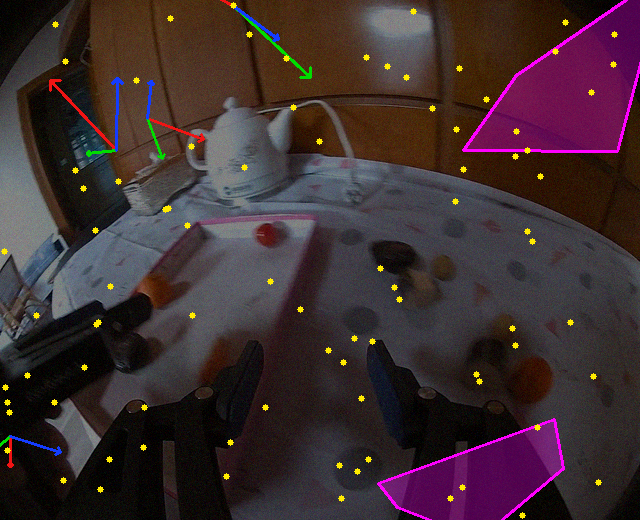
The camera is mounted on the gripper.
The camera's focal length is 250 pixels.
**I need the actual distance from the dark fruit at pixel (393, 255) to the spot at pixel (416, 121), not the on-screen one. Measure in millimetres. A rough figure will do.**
Approx. 289 mm

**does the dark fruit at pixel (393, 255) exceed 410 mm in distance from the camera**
No

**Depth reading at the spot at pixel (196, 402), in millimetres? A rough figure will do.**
Approx. 69 mm

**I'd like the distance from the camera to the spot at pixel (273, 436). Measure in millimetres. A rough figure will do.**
Approx. 140 mm

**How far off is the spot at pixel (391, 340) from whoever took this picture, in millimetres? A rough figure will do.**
Approx. 187 mm

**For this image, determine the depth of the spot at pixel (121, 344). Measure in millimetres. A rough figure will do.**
Approx. 177 mm

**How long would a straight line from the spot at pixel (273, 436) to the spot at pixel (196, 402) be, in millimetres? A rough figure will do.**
Approx. 96 mm

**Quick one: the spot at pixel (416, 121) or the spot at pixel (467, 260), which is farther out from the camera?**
The spot at pixel (416, 121)

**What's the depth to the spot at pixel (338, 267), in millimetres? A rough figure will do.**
Approx. 253 mm

